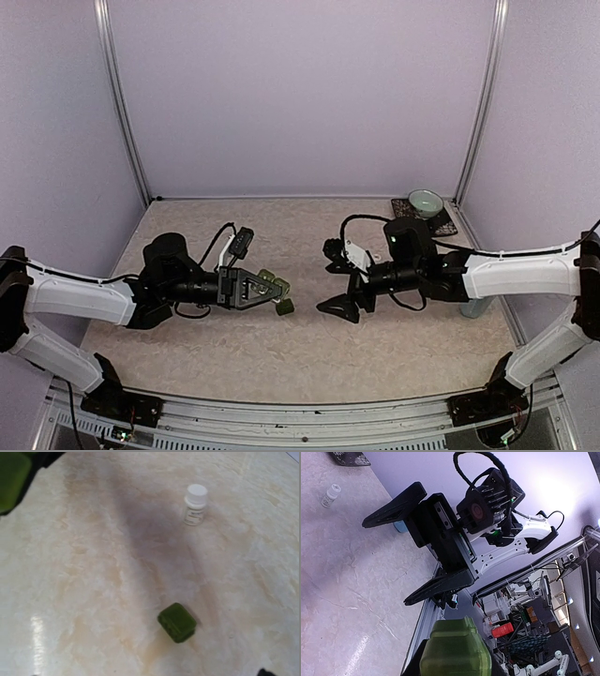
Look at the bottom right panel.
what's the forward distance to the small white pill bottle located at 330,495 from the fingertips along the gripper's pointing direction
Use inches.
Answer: 9.4
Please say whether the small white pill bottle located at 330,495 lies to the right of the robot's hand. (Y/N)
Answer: N
